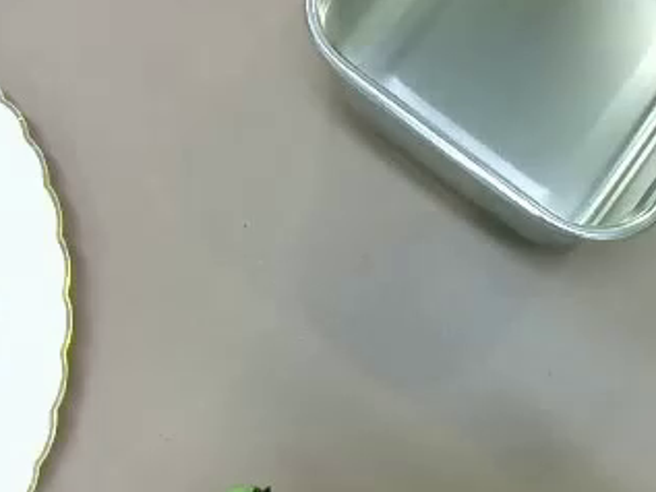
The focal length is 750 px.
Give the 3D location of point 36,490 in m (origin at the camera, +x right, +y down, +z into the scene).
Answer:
(-0.106, 0.084, 0.242)

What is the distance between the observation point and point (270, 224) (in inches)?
10.12

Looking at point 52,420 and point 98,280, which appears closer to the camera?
point 52,420

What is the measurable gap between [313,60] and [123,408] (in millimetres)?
140

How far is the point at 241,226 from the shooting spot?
25.7 cm

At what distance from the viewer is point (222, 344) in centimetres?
25.0

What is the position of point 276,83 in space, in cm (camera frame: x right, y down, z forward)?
(-2.0, -5.9, 26.7)

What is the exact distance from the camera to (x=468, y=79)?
0.870ft

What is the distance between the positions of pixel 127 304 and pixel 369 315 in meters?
0.084

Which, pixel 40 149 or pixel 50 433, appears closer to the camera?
pixel 50 433

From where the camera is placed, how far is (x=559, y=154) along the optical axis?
258 mm

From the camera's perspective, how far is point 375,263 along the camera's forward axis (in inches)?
9.99

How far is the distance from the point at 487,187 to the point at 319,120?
74 millimetres

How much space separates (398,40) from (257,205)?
0.261 ft

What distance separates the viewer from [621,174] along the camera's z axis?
0.253 metres

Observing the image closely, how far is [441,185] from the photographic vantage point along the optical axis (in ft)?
0.847

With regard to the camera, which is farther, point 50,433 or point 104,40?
point 104,40

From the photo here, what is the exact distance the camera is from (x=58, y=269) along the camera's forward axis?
24.1 cm

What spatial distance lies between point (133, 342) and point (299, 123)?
0.096m

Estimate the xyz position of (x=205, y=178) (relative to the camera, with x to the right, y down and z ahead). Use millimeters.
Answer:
(-43, -24, 261)

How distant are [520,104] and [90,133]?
15.8 cm
